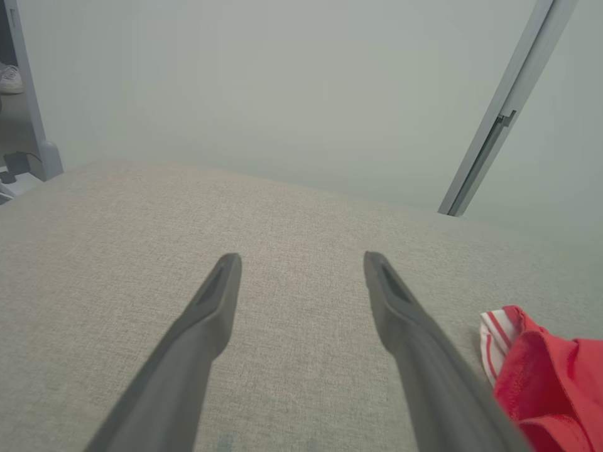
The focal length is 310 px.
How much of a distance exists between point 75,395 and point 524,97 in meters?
0.828

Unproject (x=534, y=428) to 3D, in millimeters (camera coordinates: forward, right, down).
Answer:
(146, 120, 105)

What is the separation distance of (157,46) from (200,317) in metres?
0.692

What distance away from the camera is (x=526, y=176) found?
70.5 centimetres

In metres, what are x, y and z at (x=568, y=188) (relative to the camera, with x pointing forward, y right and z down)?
(0.706, 0.637, -0.090)

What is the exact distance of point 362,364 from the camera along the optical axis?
207 millimetres

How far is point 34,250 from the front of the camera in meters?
0.256

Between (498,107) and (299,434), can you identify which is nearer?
(299,434)

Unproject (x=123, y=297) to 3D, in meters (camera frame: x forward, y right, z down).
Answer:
(0.226, -0.131, 0.053)

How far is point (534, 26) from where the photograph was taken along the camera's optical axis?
0.558 metres

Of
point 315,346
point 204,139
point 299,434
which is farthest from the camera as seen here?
point 204,139

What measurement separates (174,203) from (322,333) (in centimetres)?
22.9

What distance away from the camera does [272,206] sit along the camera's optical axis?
1.249ft

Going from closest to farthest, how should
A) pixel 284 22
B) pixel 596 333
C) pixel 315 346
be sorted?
pixel 315 346 → pixel 596 333 → pixel 284 22

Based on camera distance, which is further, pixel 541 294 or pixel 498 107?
pixel 498 107

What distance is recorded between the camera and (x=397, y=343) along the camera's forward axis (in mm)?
75

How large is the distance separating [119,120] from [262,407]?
71.9 cm

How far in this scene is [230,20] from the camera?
1.891ft

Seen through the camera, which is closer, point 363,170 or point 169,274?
point 169,274

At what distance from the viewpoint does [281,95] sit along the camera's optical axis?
0.639 meters

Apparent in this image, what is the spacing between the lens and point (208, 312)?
0.078 m

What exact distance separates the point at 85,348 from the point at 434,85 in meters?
0.687

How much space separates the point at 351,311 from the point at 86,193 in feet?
1.038
